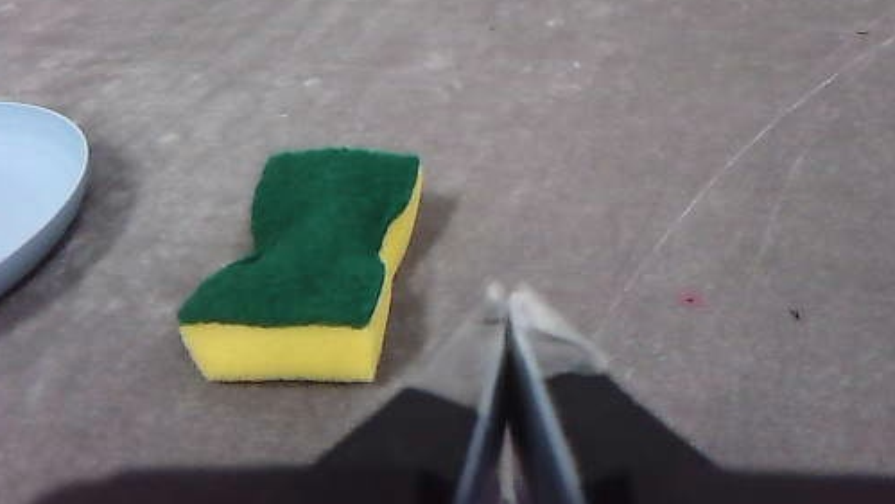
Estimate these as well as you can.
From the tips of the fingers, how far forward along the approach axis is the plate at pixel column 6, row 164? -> 26.0 centimetres.
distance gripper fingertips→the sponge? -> 15.2 centimetres.
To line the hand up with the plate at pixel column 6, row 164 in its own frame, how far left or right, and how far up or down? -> 24.9 centimetres left; 7.7 centimetres down.
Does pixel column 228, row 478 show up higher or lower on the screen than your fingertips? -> Lower.
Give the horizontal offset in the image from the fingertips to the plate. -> 24.9 centimetres left.
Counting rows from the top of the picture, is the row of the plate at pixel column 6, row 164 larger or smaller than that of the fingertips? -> Smaller.
